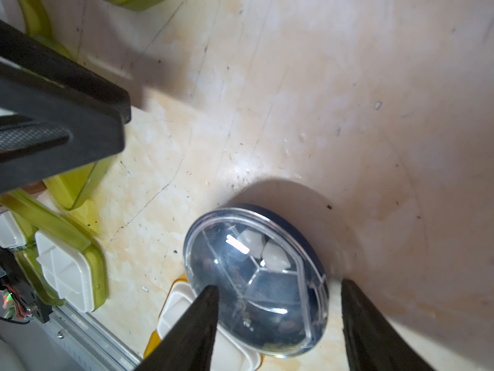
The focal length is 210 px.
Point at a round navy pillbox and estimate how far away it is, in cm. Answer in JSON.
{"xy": [255, 273], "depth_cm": 9.9}
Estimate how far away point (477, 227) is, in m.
0.073
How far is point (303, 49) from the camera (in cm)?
7.7
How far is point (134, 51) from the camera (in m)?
0.106
